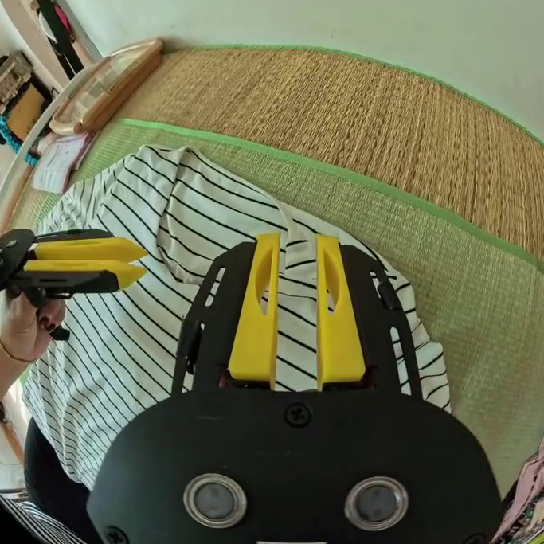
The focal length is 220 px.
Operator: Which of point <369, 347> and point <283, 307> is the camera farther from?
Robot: point <283, 307>
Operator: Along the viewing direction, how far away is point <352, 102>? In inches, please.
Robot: 9.5 inches
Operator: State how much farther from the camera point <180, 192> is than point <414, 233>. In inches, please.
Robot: 2.8 inches
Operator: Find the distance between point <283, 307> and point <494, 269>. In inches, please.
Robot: 9.7 inches
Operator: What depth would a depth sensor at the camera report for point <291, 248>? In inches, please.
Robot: 8.9 inches
